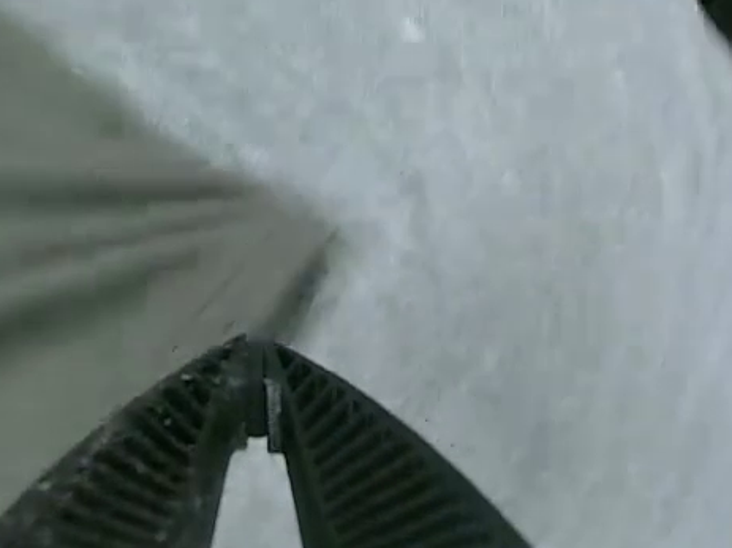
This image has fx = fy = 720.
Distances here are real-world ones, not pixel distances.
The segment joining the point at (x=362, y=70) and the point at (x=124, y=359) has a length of 12.7 centimeters.
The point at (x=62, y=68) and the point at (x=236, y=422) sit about 15.0 centimeters from each other.
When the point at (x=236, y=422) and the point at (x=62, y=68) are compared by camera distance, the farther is the point at (x=62, y=68).
